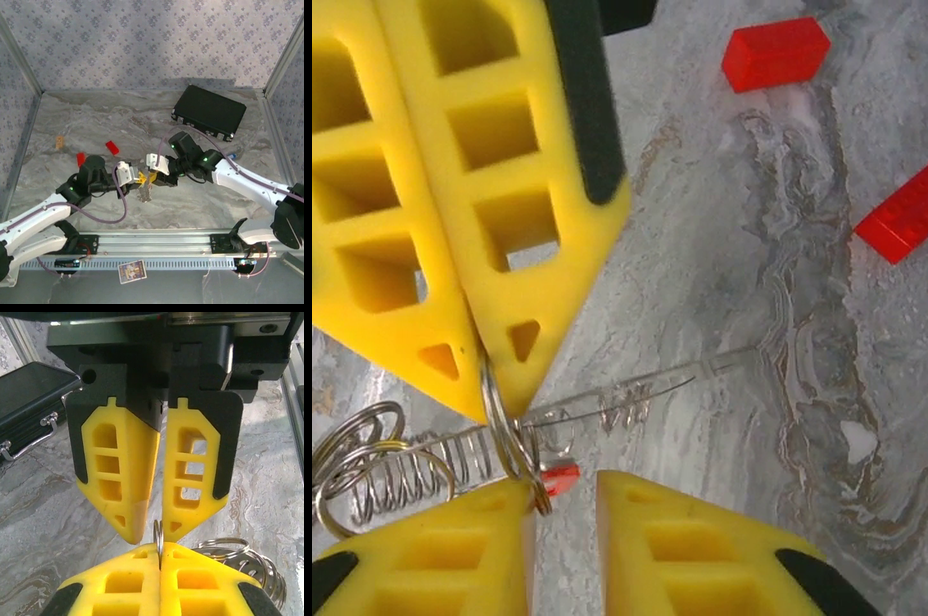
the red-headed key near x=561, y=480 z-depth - 24 centimetres
